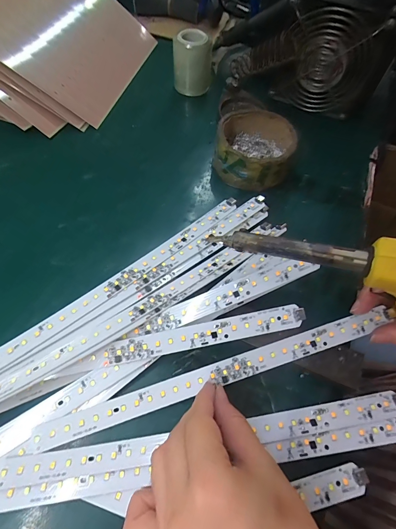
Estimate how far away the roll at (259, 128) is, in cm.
32.1
